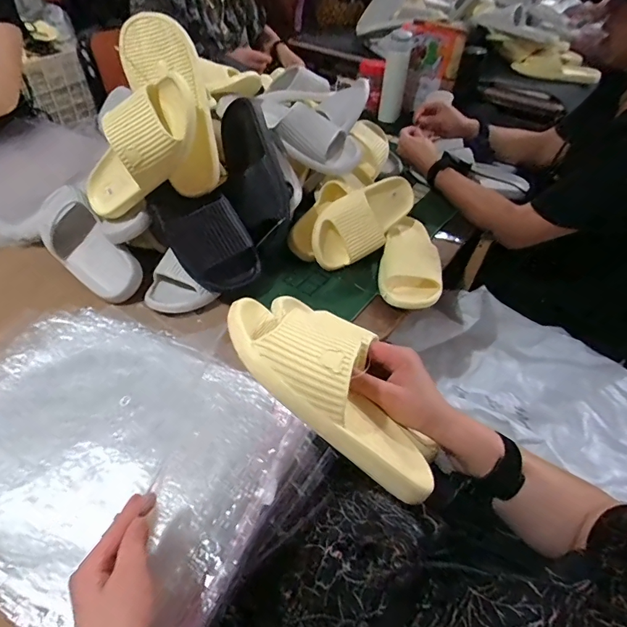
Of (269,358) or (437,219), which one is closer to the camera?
(269,358)

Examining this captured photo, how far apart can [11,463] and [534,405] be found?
0.886 metres

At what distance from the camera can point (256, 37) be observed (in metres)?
1.589

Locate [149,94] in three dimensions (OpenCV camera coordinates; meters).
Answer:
(-0.224, -0.300, 0.573)

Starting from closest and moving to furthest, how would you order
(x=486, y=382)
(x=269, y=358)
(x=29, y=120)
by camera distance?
1. (x=269, y=358)
2. (x=486, y=382)
3. (x=29, y=120)

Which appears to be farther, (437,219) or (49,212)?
(437,219)

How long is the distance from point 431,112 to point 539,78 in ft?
2.277

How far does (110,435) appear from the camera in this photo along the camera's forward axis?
0.503 metres

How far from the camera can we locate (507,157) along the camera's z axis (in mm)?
1235

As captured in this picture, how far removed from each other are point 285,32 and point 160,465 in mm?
2465

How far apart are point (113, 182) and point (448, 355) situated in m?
0.728

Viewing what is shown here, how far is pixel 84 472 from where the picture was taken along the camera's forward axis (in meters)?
0.470

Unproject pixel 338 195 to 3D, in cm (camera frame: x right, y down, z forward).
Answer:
(4.8, -22.6, 80.2)

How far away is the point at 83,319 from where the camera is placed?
629mm

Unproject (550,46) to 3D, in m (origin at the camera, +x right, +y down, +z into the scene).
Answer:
(0.861, -0.972, 1.524)

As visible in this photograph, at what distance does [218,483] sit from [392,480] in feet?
0.715

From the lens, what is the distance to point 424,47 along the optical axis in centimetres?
133.7

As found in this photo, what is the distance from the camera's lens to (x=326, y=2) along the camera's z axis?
2.061 m

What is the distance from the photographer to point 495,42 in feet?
5.119

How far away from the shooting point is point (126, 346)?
1.967 feet

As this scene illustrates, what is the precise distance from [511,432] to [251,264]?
1.708ft

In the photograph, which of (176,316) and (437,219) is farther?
(437,219)

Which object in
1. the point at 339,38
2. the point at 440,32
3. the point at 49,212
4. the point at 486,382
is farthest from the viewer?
the point at 339,38
